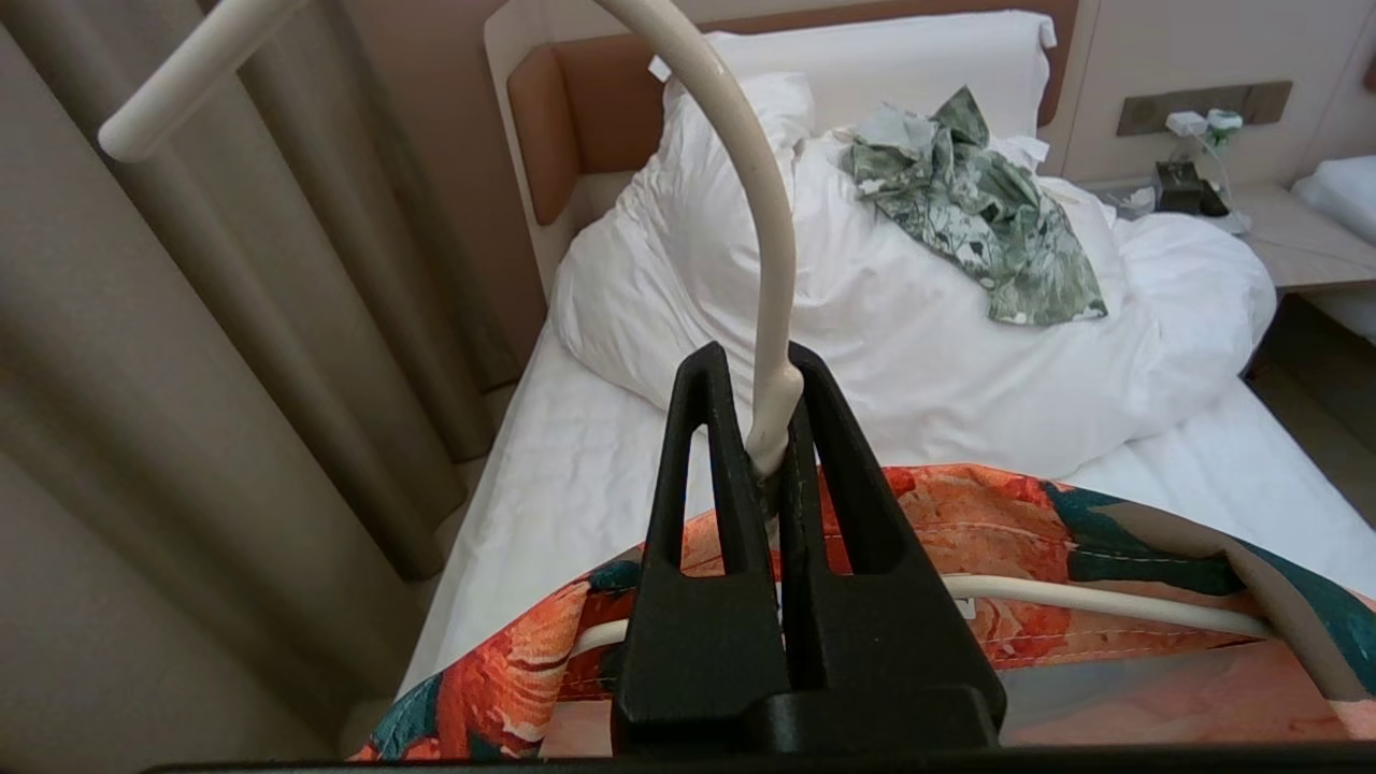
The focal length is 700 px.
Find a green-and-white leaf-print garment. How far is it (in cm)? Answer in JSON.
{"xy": [966, 203], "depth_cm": 90.3}
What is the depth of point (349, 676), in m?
1.321
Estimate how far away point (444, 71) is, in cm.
170.2
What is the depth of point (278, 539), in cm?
112.1
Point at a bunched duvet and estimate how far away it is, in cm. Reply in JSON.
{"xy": [860, 324], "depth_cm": 92.3}
